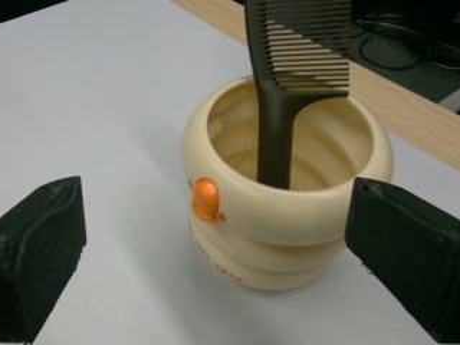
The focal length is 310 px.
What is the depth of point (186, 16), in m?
0.42
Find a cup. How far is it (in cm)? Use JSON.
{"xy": [266, 230], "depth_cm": 13.5}
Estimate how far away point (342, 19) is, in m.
0.15
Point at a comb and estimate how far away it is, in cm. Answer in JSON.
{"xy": [298, 29], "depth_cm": 15.9}
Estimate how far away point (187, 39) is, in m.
0.39
